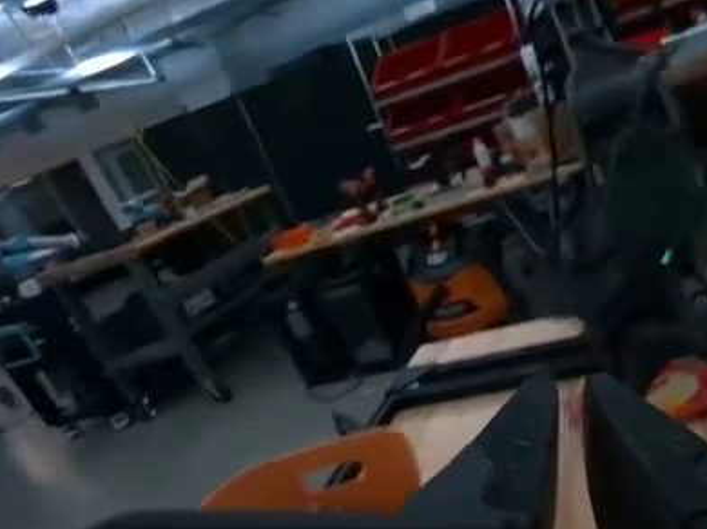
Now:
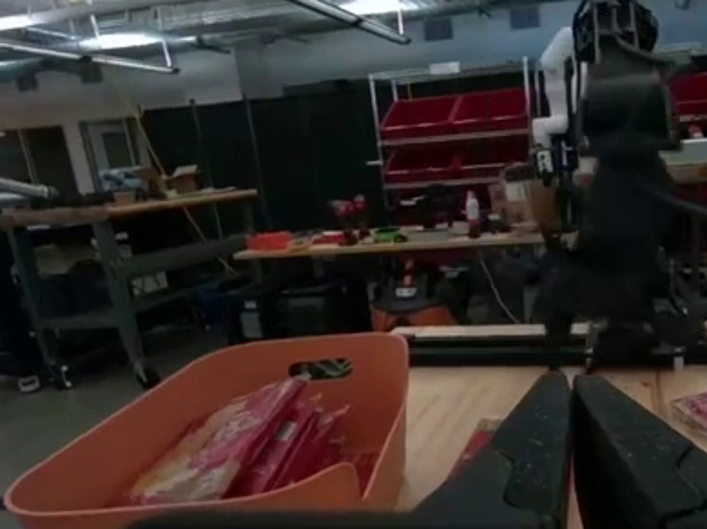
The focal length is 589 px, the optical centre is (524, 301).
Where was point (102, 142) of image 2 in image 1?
[118, 165]
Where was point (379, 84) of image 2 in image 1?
[359, 43]
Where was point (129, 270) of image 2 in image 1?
[175, 297]
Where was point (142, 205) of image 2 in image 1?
[165, 232]
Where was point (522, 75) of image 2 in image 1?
out of view
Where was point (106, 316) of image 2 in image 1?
[165, 346]
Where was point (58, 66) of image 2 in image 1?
[54, 103]
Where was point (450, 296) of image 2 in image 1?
[480, 253]
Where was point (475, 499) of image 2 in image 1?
on the gripper
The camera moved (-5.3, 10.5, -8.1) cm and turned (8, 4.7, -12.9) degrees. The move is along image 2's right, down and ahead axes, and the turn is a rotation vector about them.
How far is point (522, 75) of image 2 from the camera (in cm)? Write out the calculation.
In image 1: out of view, so can't triangulate
Estimated depth ≈ 359.0 cm
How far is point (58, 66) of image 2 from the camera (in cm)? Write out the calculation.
In image 1: (54, 103)
Lens distortion: too large to triangulate
Estimated depth ≈ 471.0 cm
